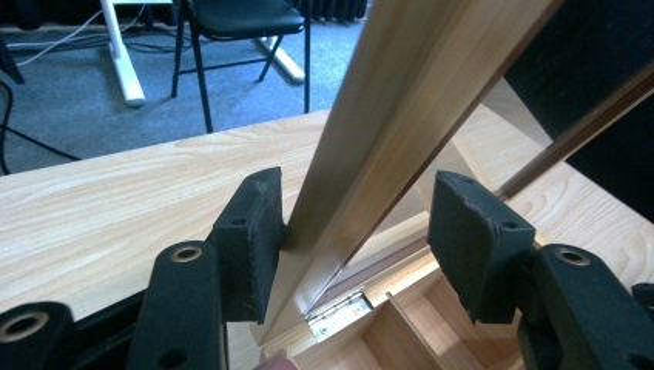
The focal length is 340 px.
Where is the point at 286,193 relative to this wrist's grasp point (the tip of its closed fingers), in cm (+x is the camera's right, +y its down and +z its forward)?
(-5.1, 0.3, 23.1)

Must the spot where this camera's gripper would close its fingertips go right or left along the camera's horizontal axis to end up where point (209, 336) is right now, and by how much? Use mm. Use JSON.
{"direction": "left", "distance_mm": 28}

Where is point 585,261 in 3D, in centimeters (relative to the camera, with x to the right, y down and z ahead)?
(5.1, 1.5, 6.5)

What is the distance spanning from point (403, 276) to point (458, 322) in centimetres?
9.1

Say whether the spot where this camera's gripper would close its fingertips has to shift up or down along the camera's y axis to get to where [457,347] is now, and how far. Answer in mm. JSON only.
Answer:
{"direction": "down", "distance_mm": 120}

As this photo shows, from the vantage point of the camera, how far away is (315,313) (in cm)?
18.5

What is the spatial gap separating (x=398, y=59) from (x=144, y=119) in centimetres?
138.5

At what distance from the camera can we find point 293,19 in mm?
1101

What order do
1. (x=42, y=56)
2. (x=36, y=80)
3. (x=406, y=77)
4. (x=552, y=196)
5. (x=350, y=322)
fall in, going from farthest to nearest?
(x=42, y=56) > (x=36, y=80) > (x=552, y=196) > (x=350, y=322) > (x=406, y=77)

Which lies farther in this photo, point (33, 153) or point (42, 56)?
point (42, 56)

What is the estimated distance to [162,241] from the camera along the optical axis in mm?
280

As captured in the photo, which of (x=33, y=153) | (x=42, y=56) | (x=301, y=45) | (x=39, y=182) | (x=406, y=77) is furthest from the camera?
(x=301, y=45)

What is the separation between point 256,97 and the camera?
1463 mm

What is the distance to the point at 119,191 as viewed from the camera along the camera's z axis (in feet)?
1.00

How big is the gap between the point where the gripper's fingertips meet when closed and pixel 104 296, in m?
0.23

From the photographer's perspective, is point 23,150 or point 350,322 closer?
point 350,322

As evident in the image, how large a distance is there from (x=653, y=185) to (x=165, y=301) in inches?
48.86

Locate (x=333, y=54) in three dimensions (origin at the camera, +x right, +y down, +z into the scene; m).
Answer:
(0.049, -0.742, 1.906)

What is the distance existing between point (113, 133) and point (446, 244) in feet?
4.41

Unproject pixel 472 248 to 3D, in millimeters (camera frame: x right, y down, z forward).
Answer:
(36, 16, 81)

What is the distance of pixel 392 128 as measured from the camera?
0.08 meters

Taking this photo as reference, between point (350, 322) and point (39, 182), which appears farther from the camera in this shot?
point (39, 182)

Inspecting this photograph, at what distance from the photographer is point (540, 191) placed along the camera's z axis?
426mm

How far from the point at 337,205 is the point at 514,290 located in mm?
45

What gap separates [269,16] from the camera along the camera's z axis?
106.4cm

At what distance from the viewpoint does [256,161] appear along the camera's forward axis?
14.46 inches

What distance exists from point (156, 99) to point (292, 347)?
55.61 inches
